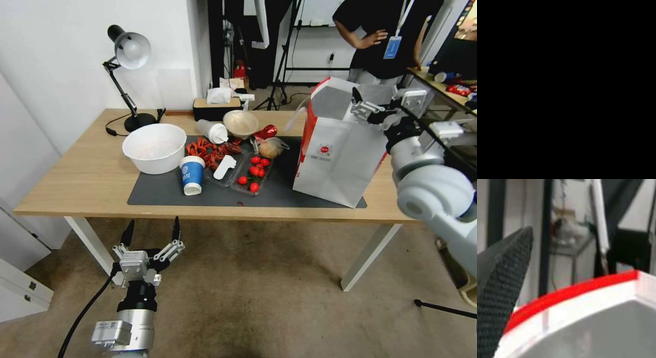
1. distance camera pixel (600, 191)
1.1 metres
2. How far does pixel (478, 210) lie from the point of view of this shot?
0.9 metres
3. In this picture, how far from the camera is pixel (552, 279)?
1.8 metres
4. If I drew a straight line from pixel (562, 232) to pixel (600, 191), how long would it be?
0.8 metres
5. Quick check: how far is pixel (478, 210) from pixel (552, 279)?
0.9 metres
